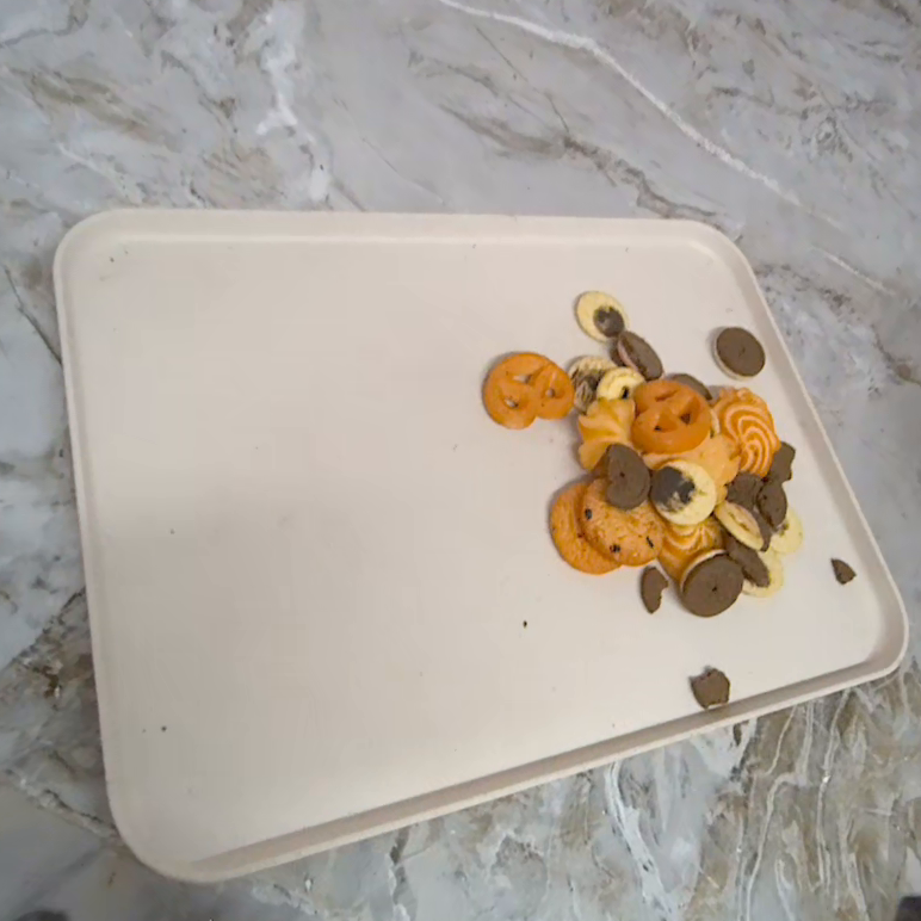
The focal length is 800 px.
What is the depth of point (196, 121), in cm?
40.5
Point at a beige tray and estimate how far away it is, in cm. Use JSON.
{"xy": [360, 662], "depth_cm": 32.0}
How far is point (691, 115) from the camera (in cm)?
55.3
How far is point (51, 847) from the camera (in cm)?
26.4
